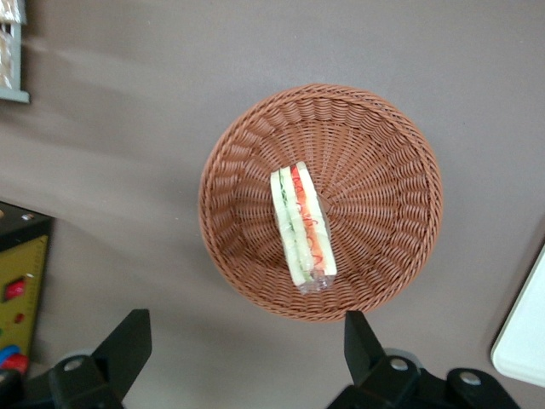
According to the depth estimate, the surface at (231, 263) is 42.5 cm from the camera.
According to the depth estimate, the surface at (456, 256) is 46.1 cm from the camera.
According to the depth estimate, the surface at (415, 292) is 47.4 cm from the camera.
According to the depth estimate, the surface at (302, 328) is 49.3 cm from the camera.
